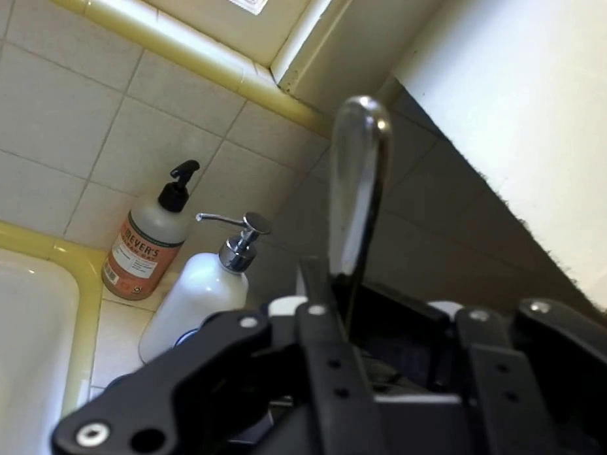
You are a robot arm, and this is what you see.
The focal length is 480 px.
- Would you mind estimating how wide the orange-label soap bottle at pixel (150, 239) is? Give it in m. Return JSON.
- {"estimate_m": 0.064}
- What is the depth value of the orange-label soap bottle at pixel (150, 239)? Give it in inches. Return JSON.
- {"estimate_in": 19.6}
